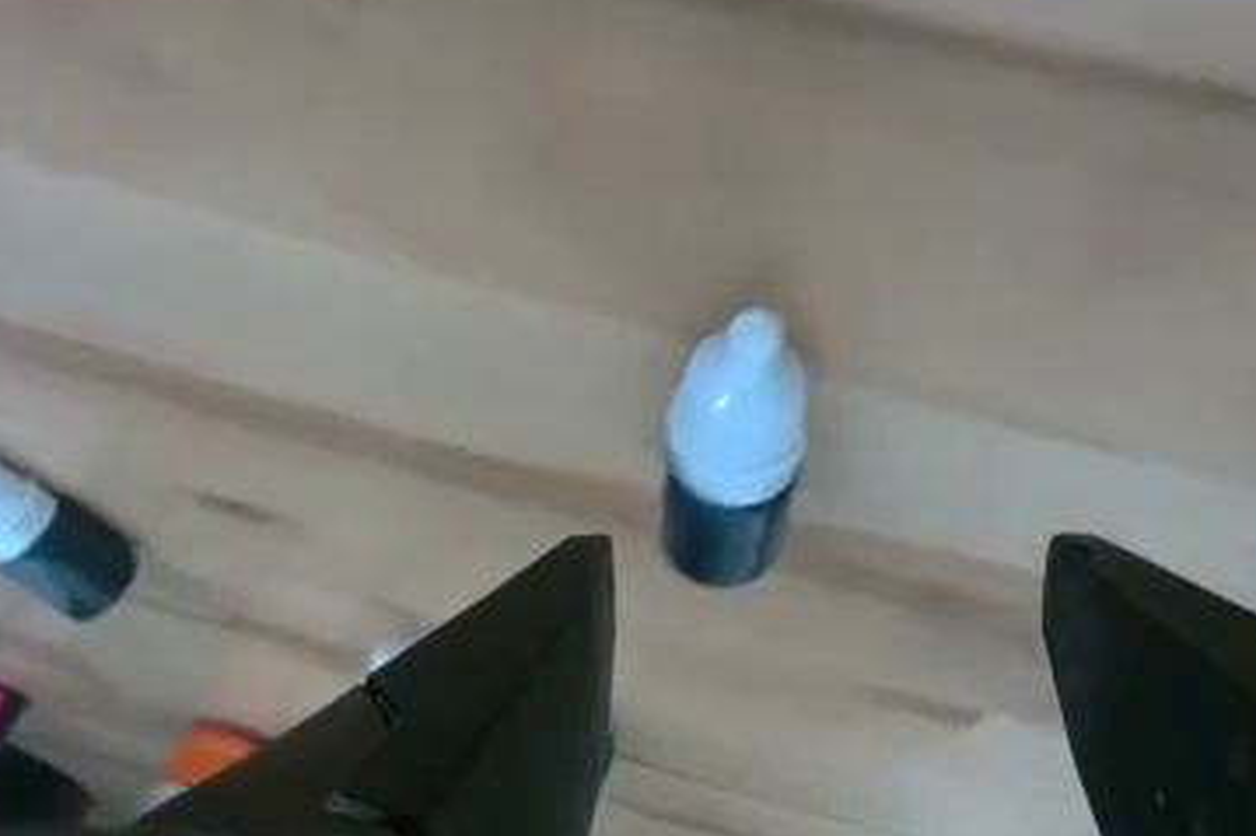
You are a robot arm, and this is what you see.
Quick one: is the white cap at <739, 393> under 30 mm wide?

Yes.

Say which is nearer to the lens: the small bottle at <33, 529> or the white cap at <739, 393>.

white cap

